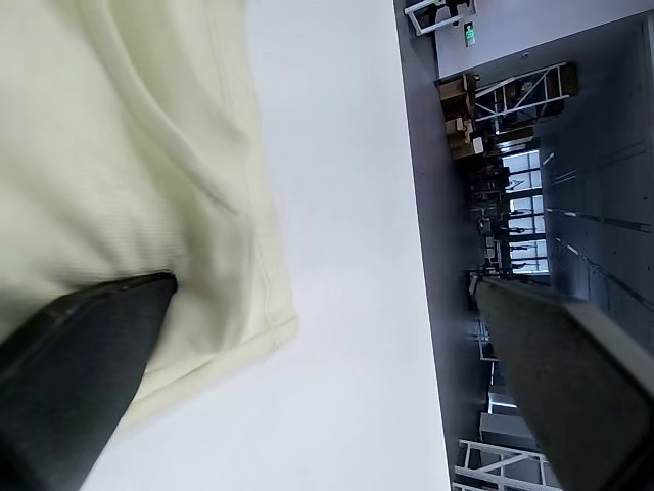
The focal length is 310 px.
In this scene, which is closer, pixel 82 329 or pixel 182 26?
pixel 82 329

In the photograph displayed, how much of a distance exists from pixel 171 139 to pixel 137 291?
0.042 meters

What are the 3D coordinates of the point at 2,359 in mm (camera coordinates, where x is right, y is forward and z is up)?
(-48, 45, -14)

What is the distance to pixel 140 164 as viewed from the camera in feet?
0.273

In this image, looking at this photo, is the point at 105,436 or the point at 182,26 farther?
the point at 182,26

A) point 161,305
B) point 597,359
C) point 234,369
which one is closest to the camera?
point 597,359

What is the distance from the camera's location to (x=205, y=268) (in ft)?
0.311

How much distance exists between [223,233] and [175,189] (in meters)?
0.018

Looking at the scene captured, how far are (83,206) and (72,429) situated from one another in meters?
0.047

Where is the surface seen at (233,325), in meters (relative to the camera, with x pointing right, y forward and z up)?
(-0.029, 0.096, -0.019)

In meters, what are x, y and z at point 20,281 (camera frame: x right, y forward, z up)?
(-0.065, 0.066, -0.004)

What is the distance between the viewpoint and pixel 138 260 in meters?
0.084

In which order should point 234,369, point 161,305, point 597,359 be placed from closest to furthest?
point 597,359, point 161,305, point 234,369

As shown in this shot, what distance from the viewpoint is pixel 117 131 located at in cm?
7.9

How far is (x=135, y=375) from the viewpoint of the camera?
0.255 ft

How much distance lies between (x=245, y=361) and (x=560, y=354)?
3.91 inches

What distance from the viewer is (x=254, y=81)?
0.442 feet

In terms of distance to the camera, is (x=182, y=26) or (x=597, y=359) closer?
(x=597, y=359)

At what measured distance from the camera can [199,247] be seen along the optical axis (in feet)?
0.310

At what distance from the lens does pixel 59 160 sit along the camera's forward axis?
6.8cm

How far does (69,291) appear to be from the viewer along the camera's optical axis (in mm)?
73

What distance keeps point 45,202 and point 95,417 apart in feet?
0.155

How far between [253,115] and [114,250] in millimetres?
82
